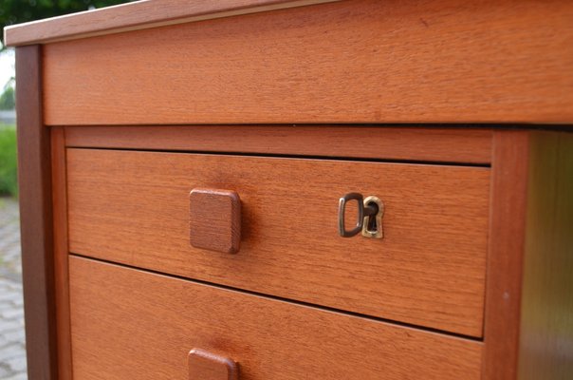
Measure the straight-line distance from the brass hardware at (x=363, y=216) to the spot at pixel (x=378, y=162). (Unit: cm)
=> 3.9 centimeters.
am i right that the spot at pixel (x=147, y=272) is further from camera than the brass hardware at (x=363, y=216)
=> Yes.
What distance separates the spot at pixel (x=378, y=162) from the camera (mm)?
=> 632 millimeters.
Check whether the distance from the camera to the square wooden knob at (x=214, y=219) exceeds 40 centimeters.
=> Yes.
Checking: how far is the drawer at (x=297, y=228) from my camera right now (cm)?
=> 67.3 centimeters.
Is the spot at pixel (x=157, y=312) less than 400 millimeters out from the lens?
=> No.
